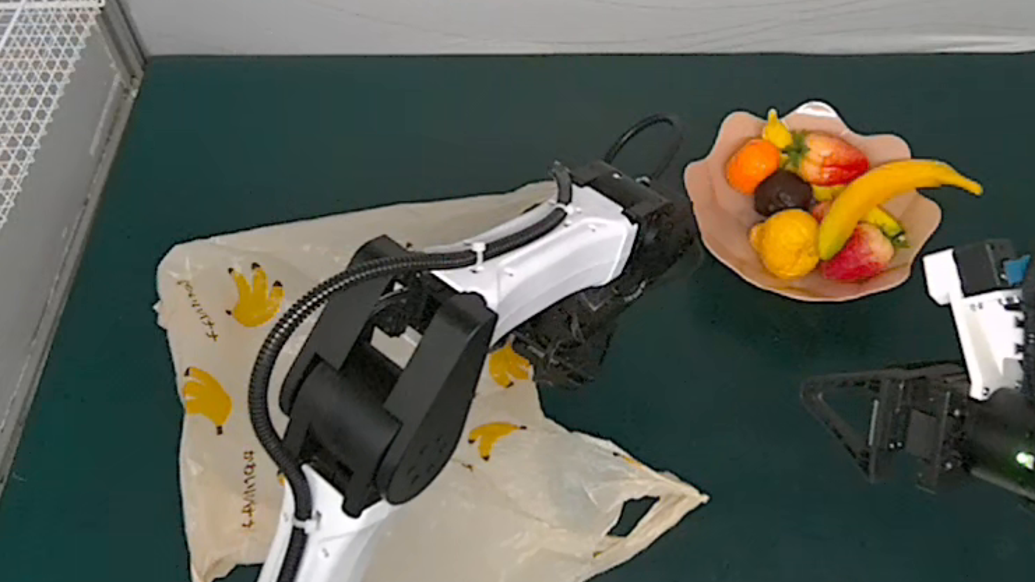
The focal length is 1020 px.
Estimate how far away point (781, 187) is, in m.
1.057
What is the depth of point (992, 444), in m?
0.606
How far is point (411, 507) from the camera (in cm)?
57.9
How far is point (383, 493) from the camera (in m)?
0.560
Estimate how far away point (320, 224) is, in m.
0.981
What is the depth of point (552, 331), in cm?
83.9
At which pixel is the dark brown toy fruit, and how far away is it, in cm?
(785, 190), 105.5 cm
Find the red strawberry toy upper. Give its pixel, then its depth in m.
(827, 159), 1.042 m
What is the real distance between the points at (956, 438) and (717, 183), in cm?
50.6
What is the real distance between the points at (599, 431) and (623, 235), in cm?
24.7
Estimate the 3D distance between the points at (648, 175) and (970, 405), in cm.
34.6
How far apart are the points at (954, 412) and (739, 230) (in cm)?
47.0
